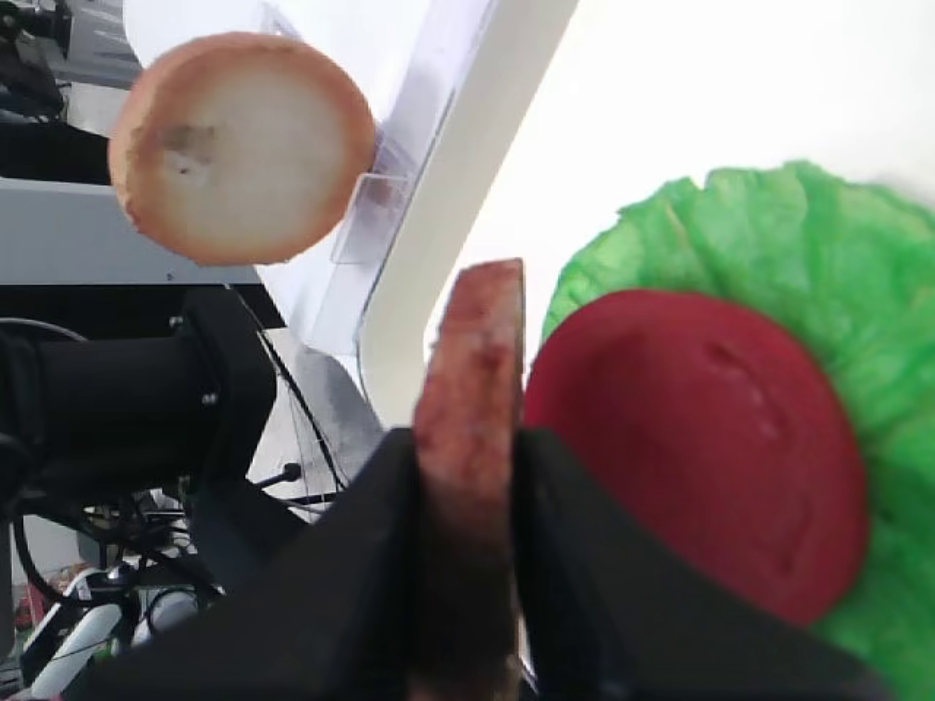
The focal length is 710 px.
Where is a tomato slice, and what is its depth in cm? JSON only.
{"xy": [696, 409], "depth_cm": 15.1}
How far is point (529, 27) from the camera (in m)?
0.21
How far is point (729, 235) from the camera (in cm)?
15.4
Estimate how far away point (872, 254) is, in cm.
13.2
